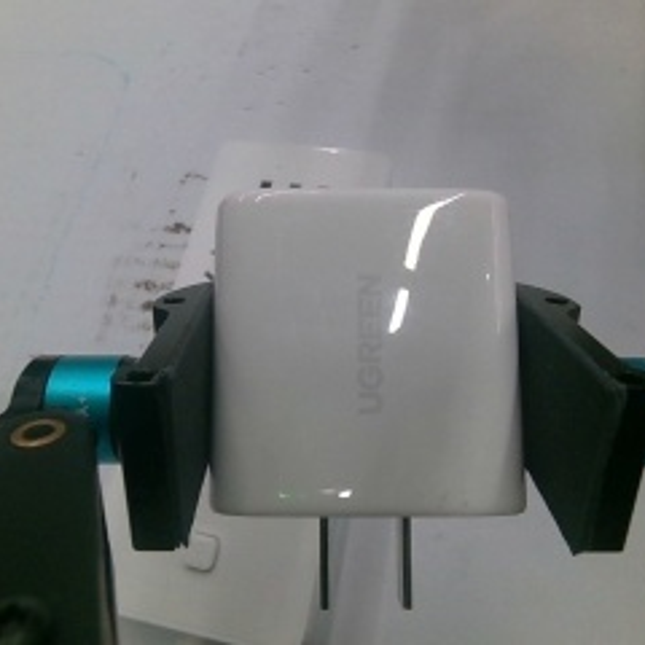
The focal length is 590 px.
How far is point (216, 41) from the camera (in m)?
0.357
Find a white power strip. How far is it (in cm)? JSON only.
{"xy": [224, 589], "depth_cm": 20.5}
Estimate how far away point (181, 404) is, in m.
0.078
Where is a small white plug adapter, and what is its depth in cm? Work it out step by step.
Pixel: (366, 396)
Opposite edges: (368, 192), (368, 514)
Span in pixels = 514 - 192 = 322 px
Physical span ≈ 5.0 cm
Depth = focal length · physical span / span in pixels = 590 · 5.0 / 322 = 9.2 cm
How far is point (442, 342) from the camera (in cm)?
8.7
